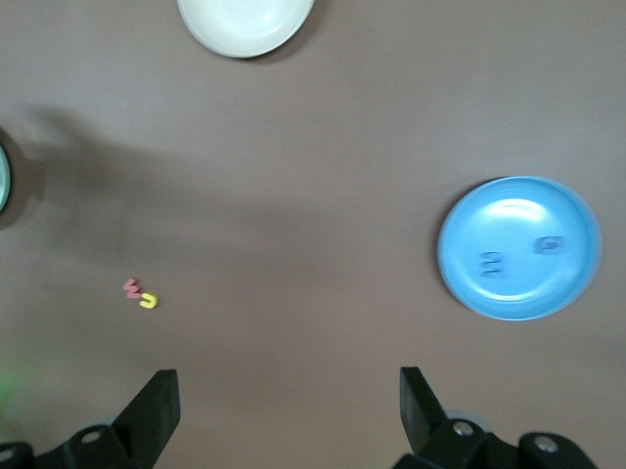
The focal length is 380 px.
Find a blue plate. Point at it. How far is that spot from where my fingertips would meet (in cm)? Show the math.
Where the fingertips would meet: pixel (290, 373), depth ≈ 16.4 cm
Blue plate: pixel (520, 243), depth ≈ 51.7 cm
Forward = object depth − fingertip depth = 51.7 − 16.4 = 35.3 cm
Right of the fingertips ≈ 29.3 cm
Down from the fingertips ≈ -4.9 cm
Distance = √(forward² + right² + down²) = √(35.3² + 29.3² + (-4.9)²) = 46.1 cm
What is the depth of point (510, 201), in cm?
50.9
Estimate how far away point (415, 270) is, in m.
0.552
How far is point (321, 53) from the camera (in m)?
0.529
